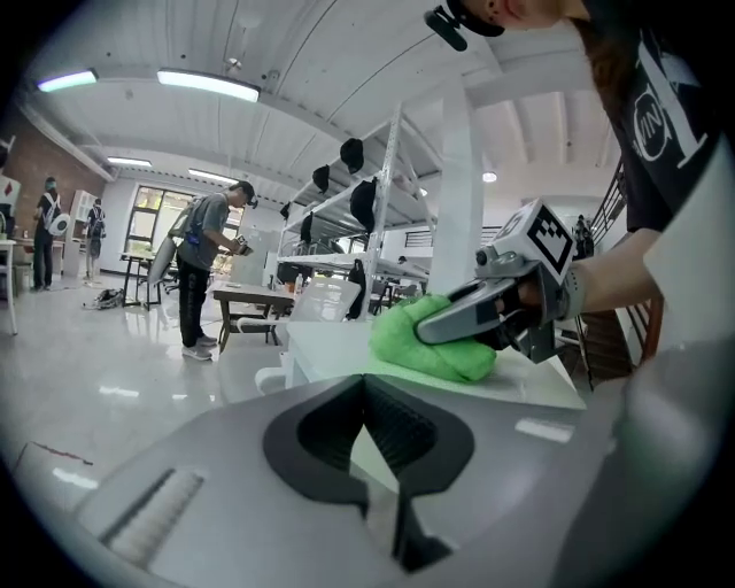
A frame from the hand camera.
Does the spot at pixel [261, 232] appear closer to the camera than the spot at pixel [304, 180] in this picture? No.
Report the depth value at the spot at pixel [357, 337]. Around 0.43 metres.
What's the z-distance of the spot at pixel [238, 169] from the camera? Around 2.63 metres.
Let me check the distance from the spot at pixel [238, 169] to the spot at pixel [357, 337]. Around 4.23 metres.
What is the depth separation between the spot at pixel [292, 296] and the spot at pixel [268, 141], the farther of the two? Around 0.62 metres.
Guess how far the spot at pixel [389, 325] is from the lens. Around 0.17 metres.
